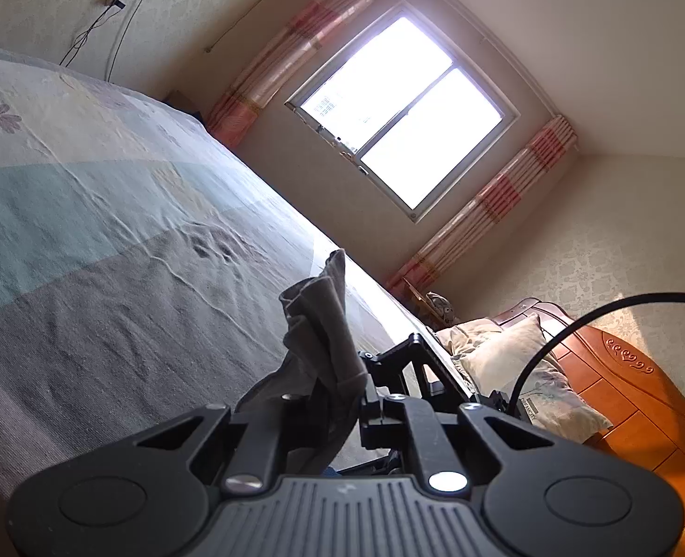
1. Would you say the spot at [174, 461] or the spot at [530, 309] is farther from the camera?
spot at [530, 309]
2. Would you say the spot at [288, 241] or the spot at [235, 139] is farther from the camera?
spot at [235, 139]
3. Would you say the spot at [227, 487] or the spot at [445, 103] is farther from the camera?
spot at [445, 103]
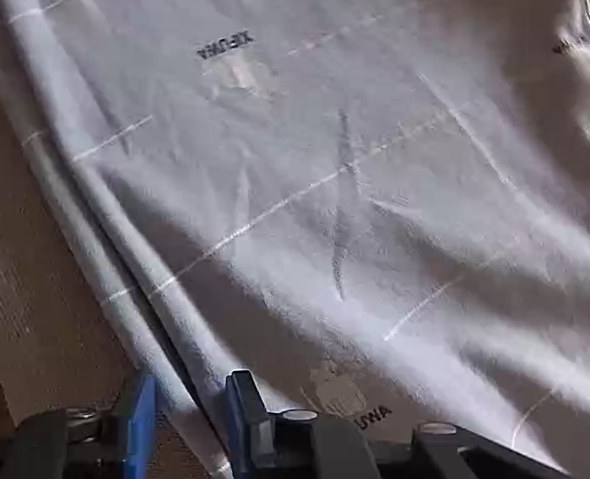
4. Would you say the spot at [35, 234] or the spot at [576, 18] is farther from the camera?
spot at [576, 18]
5. Would you say the spot at [560, 376] or the spot at [257, 406] is farther from the camera?
spot at [560, 376]
6. Would you say the spot at [24, 73] or the spot at [125, 432] is farther from the camera?
spot at [24, 73]
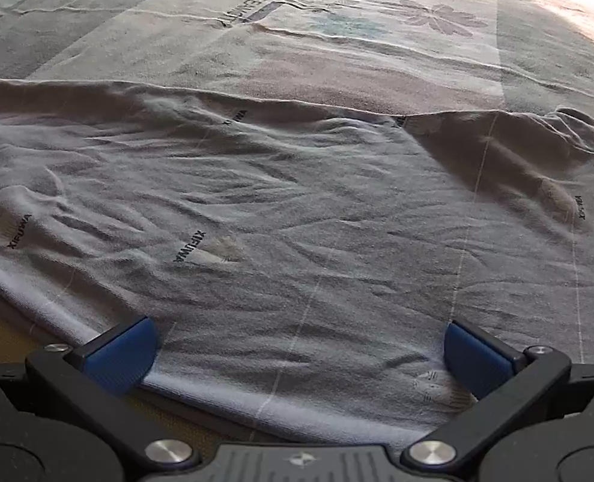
7. Would you say the spot at [143, 12] or the spot at [13, 443] is farther from the camera?
spot at [143, 12]
8. Would you say the spot at [188, 416] or the spot at [518, 295] is farther from the camera?
spot at [518, 295]
9. Would you say the spot at [356, 176] or the spot at [485, 350] is farther from the camera?
spot at [356, 176]
